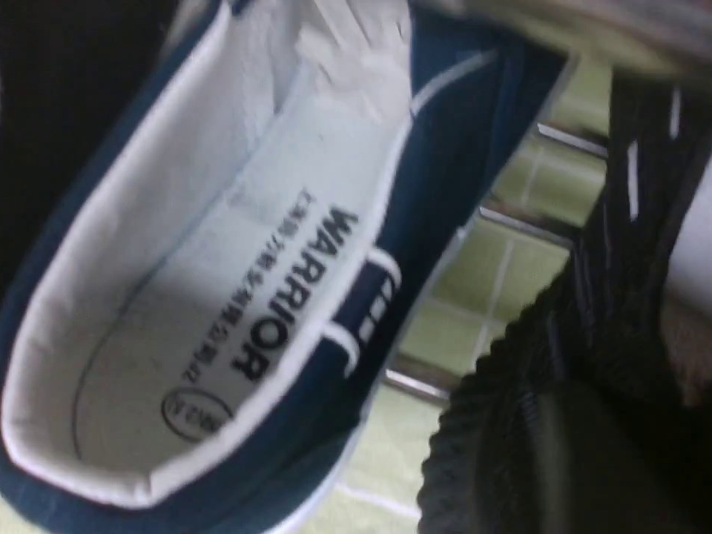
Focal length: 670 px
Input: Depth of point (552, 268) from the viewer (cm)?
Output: 31.3cm.
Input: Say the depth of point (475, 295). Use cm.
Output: 30.4cm.
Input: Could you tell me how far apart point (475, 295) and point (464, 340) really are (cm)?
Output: 2.3cm.
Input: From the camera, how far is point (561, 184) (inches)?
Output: 13.3in.
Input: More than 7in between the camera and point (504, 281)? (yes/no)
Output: Yes.
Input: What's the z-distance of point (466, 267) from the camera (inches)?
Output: 12.2in.
